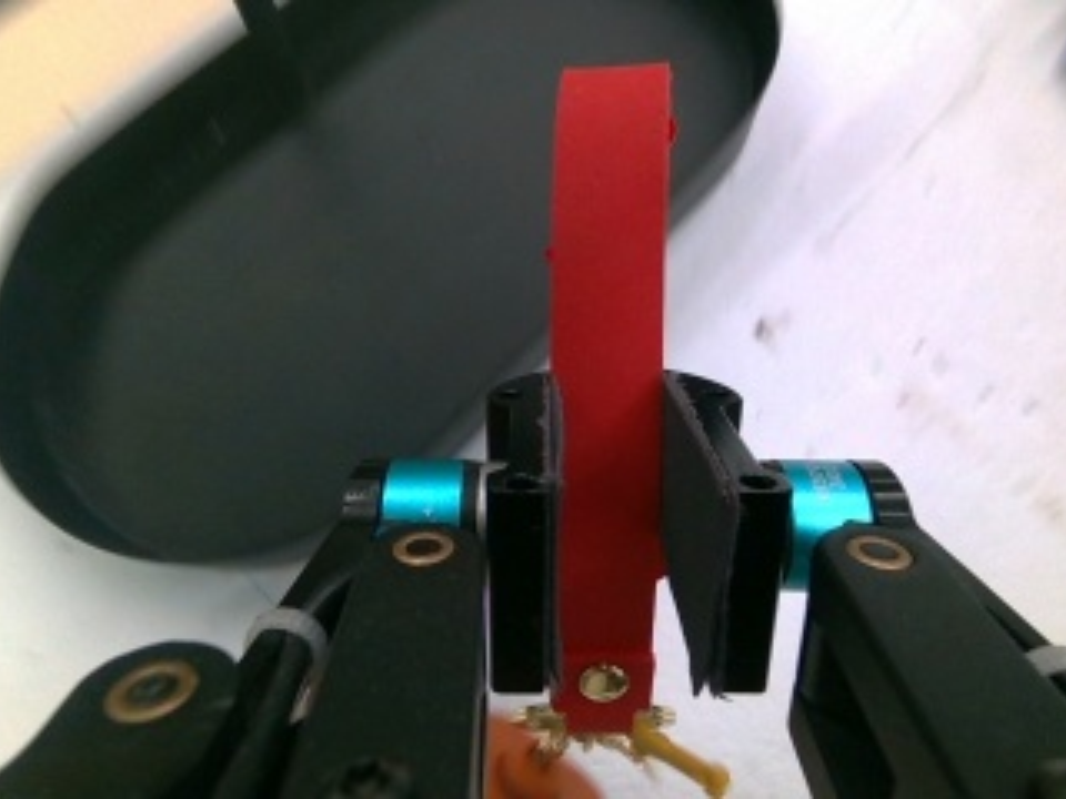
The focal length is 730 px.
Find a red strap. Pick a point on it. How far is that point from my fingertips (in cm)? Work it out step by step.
Where the fingertips would meet: pixel (598, 447), depth ≈ 11.4 cm
Red strap: pixel (611, 108), depth ≈ 8.9 cm
Forward = object depth − fingertip depth = 8.9 − 11.4 = -2.5 cm
Right of the fingertips ≈ 0.0 cm
Down from the fingertips ≈ -4.3 cm
Distance = √(forward² + right² + down²) = √((-2.5)² + 0.0² + (-4.3)²) = 5.0 cm
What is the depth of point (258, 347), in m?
0.240
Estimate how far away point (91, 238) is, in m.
0.242
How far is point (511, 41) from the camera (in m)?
0.278
